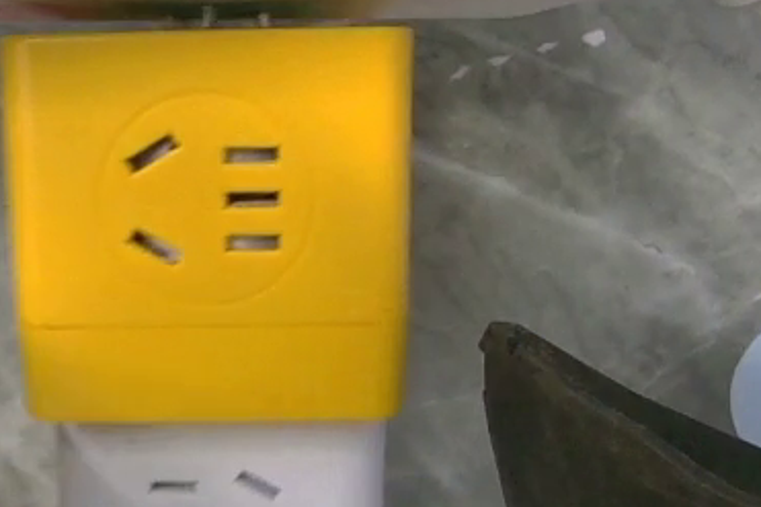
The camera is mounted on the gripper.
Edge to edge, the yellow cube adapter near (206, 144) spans two inches.
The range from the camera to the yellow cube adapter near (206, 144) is five inches.
